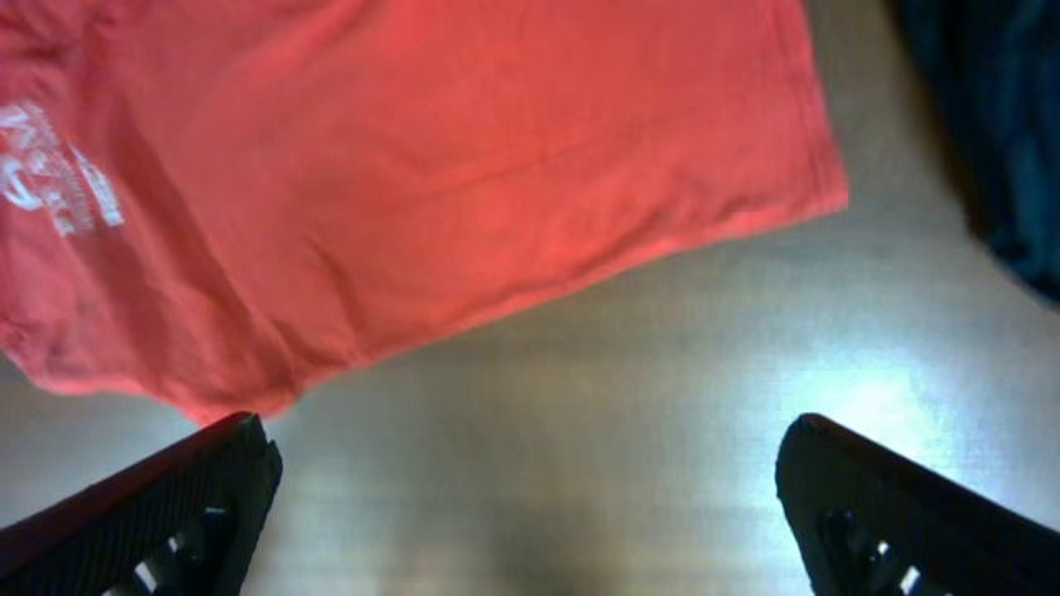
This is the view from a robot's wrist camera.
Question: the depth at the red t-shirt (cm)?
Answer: 40.2 cm or so.

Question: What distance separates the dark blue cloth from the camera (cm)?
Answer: It's 25.5 cm away.

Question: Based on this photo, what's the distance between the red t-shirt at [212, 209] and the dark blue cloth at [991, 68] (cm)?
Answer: It's about 48.3 cm.

